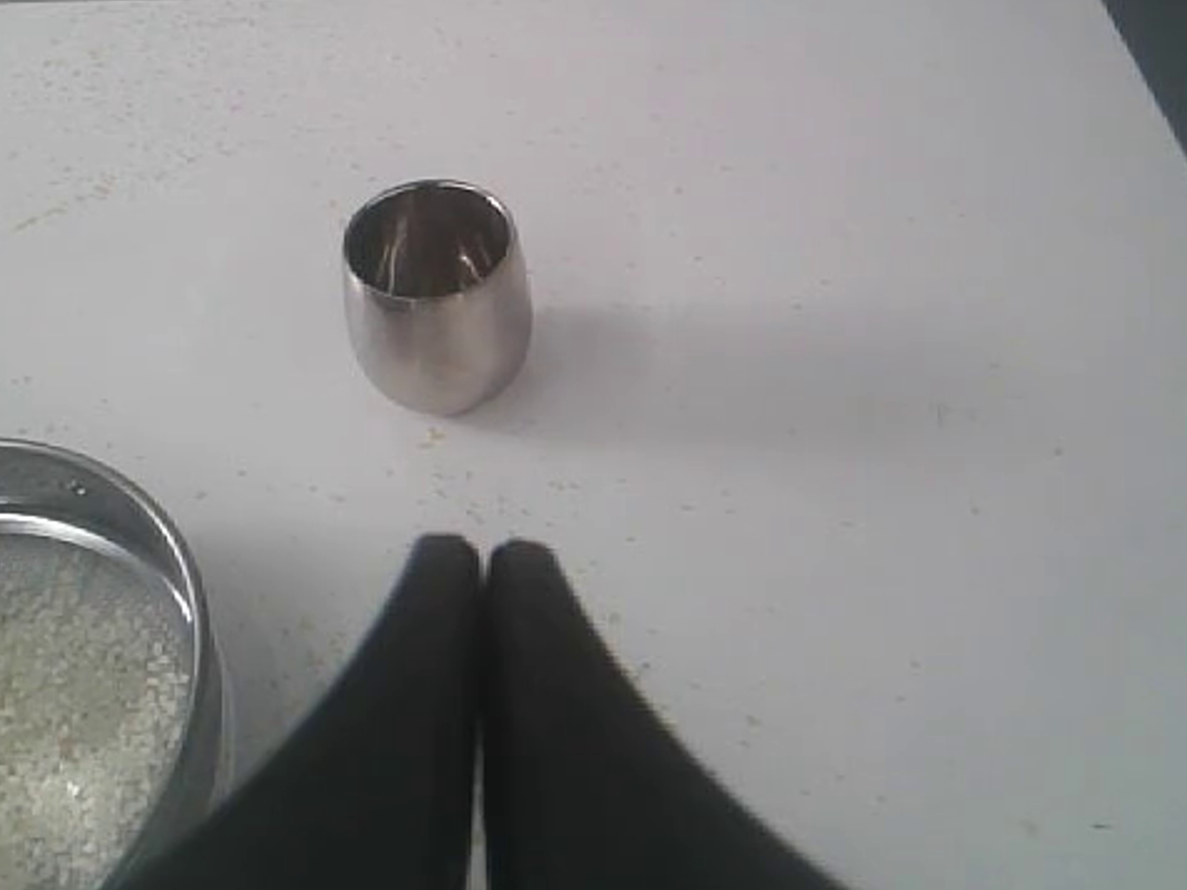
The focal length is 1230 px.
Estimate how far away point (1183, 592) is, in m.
0.422
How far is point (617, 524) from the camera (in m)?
0.459
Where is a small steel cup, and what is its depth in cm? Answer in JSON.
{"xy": [432, 263], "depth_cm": 50.3}
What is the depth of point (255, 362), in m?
0.533
